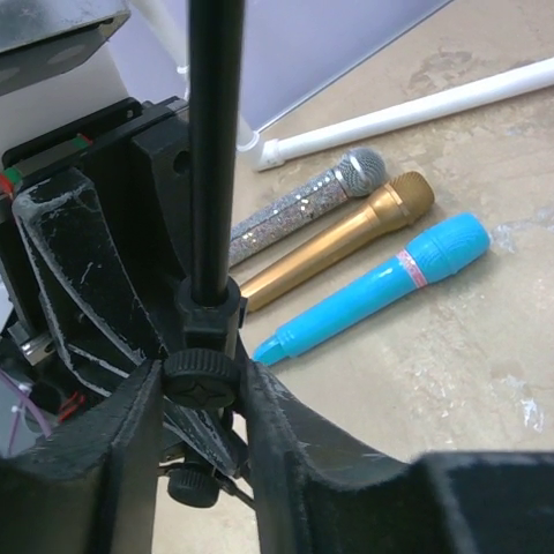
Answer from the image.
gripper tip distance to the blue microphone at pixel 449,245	34 centimetres
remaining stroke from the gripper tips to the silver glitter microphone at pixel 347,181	35 centimetres
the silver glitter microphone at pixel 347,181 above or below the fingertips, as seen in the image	above
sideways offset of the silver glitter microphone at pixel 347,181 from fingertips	14 centimetres to the right
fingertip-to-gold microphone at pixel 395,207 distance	38 centimetres
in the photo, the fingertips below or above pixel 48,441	above
